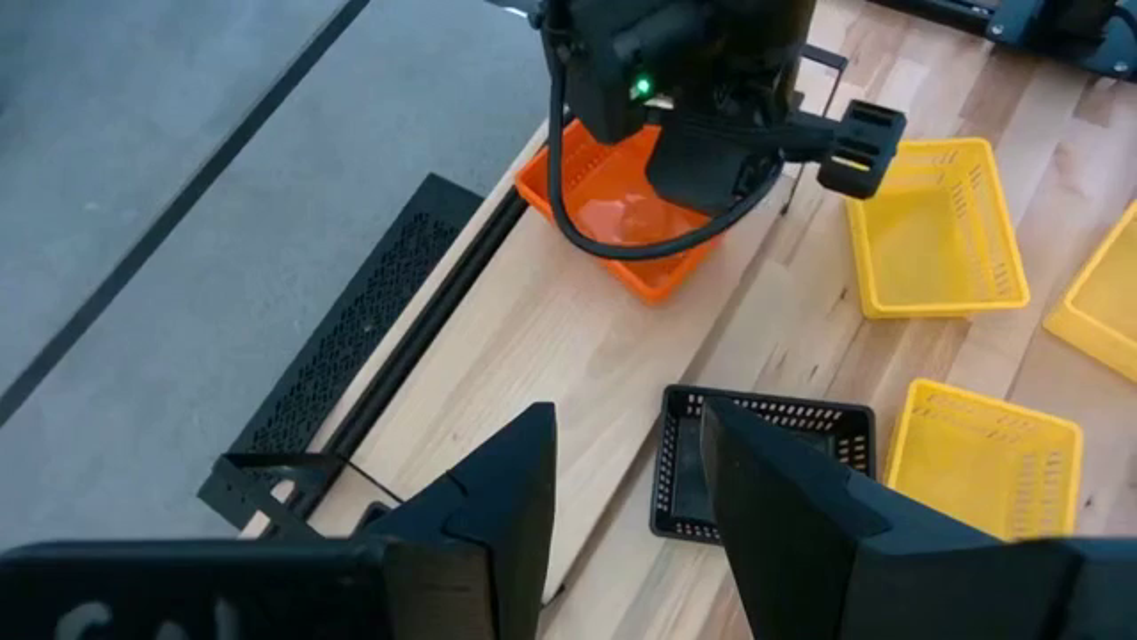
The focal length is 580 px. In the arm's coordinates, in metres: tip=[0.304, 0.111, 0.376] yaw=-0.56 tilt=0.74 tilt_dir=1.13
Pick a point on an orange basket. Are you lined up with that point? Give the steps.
Orange basket: at (620, 203)
Where the gripper would land if lowered vertically: (641, 529)
Offset right in the picture ~ -0.006 m
Offset up in the picture ~ 0.270 m
Picture right, in the arm's axes = (cos(yaw), sin(yaw)) = (cos(-0.56), sin(-0.56)) = (0.847, -0.531)
Picture up, in the arm's axes = (-sin(yaw), cos(yaw)) = (0.531, 0.847)
Move = offset right * picture right + offset up * picture up = -0.006 * (0.847, -0.531) + 0.270 * (0.531, 0.847) = (0.138, 0.232) m
Goal = tip + move = (0.304, 0.111) + (0.138, 0.232) = (0.442, 0.343) m
Distance to move = sqrt(0.138**2 + 0.232**2) = 0.270 m
Lined up (within 0.02 m)? 0.270 >= 0.02, so no
